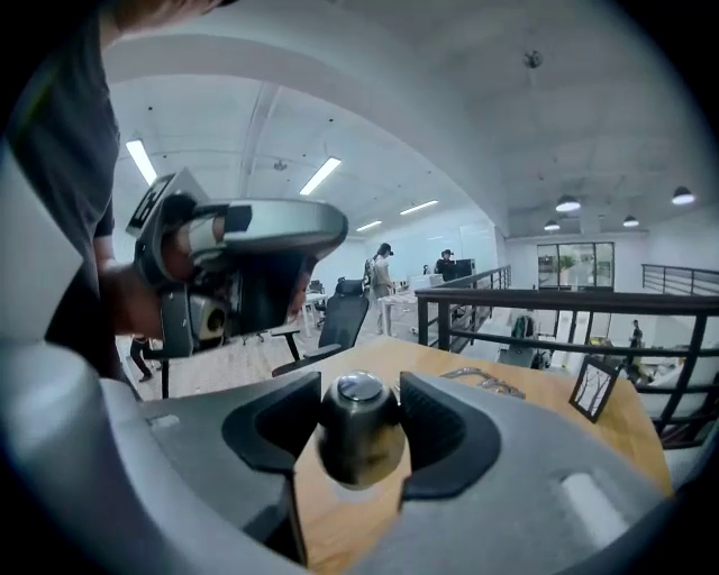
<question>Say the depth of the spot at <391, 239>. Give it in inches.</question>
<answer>234.8 in</answer>
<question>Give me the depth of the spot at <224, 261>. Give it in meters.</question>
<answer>0.097 m</answer>
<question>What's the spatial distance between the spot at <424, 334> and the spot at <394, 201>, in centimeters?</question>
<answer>553.6 cm</answer>
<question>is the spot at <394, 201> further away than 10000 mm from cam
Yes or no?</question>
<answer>No</answer>
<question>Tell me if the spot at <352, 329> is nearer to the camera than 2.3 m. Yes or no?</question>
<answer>Yes</answer>
